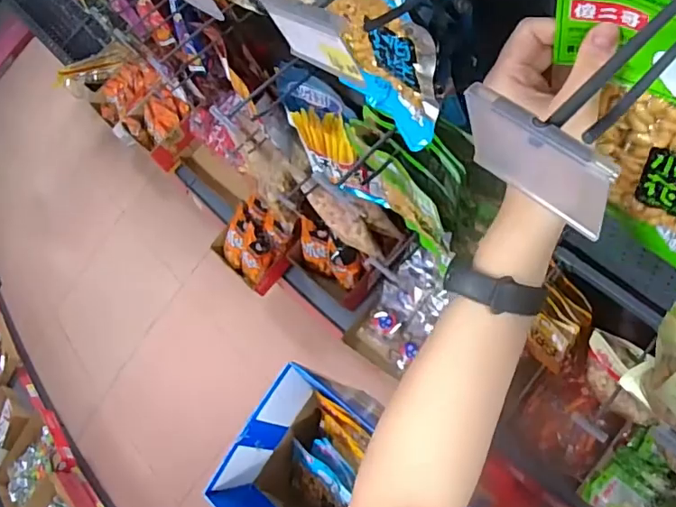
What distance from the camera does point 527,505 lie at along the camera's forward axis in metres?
1.063

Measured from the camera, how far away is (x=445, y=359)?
0.291 meters

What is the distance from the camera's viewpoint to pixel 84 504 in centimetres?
136.6

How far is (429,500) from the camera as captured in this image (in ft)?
0.969

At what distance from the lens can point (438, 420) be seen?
293 mm

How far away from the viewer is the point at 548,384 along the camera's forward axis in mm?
1043

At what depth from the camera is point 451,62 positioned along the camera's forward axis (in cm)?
42.7

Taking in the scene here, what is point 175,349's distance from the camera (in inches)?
65.43
